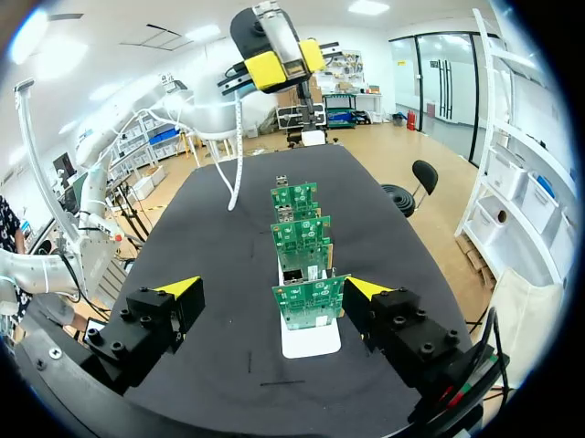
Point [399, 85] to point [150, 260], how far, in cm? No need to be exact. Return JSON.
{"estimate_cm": 521}
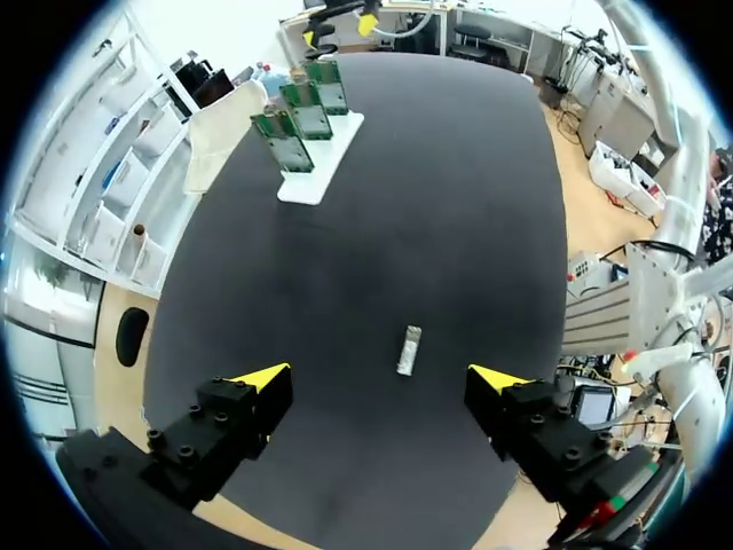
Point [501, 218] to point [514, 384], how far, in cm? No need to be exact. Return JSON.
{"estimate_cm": 29}
